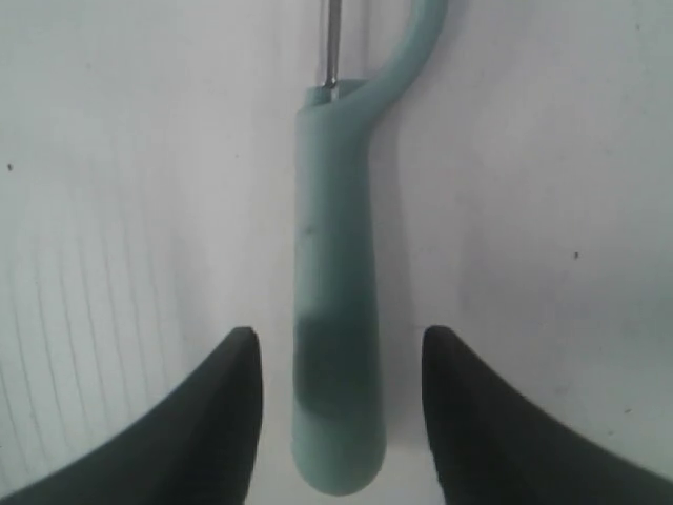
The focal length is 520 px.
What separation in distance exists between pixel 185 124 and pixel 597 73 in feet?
0.326

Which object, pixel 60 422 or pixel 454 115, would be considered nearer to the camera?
pixel 454 115

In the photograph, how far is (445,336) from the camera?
10.9 cm

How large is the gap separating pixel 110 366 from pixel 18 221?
0.046 m

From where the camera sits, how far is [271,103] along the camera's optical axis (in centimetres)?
12.7

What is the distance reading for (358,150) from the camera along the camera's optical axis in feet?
0.400

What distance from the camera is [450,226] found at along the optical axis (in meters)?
0.132

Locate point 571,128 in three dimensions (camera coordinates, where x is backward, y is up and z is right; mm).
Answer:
(-126, 24, 57)

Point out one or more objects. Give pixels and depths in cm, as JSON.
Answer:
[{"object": "peeler", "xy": [334, 264], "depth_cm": 12.3}]

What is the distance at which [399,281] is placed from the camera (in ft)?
0.445

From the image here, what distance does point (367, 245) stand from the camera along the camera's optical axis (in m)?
0.127

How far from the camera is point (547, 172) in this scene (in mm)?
128

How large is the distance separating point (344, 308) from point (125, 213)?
0.062 meters

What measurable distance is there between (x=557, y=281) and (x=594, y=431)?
45 millimetres

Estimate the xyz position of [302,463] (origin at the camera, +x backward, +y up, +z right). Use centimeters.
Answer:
(-13.6, -6.1, -0.9)

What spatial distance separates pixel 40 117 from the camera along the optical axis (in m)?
0.130

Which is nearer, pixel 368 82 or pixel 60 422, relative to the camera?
pixel 368 82
